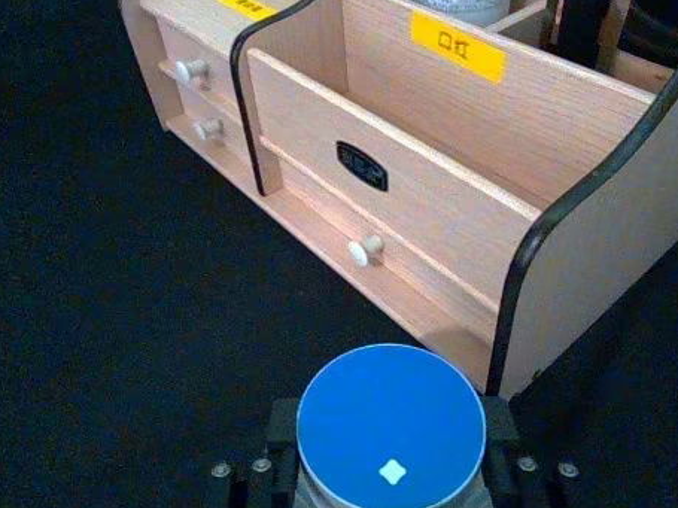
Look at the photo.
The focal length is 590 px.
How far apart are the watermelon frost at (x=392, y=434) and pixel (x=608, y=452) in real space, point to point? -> 0.114 metres
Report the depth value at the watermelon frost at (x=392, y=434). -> 0.139 metres
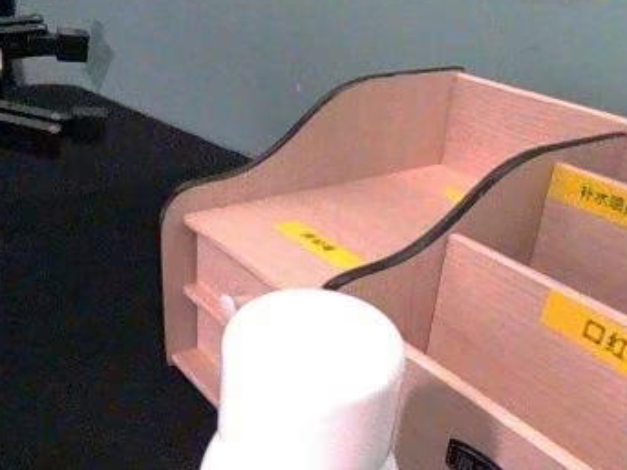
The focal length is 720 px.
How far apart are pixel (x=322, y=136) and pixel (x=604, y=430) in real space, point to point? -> 0.199 metres
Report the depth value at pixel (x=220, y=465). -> 0.139 metres
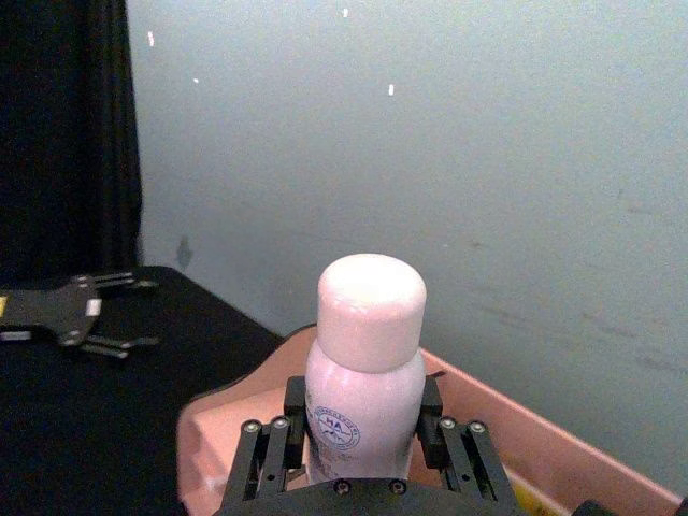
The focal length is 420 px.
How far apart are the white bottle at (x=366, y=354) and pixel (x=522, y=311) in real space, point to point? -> 0.313 metres
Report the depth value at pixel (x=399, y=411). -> 0.129 metres
